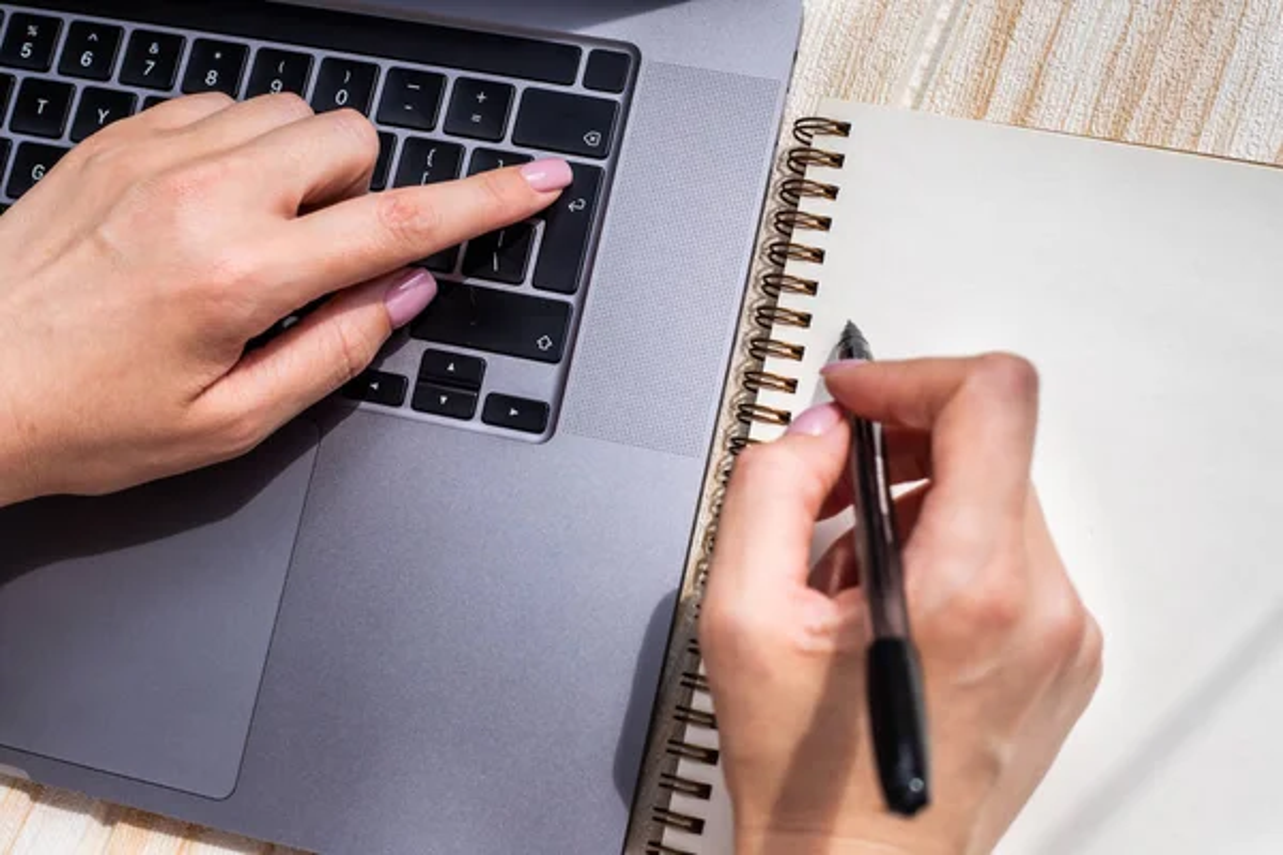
### Teleop here, how wide is the black pen near column 886, row 616 so I can set the jaws?
about 0.9 centimeters

### Which of the two, the keyboard key near column 497, row 321 or the black pen near column 886, row 616, is further from the camera?
the keyboard key

### From end to end, how long is the keyboard key near column 497, row 321?
about 4.4 centimeters

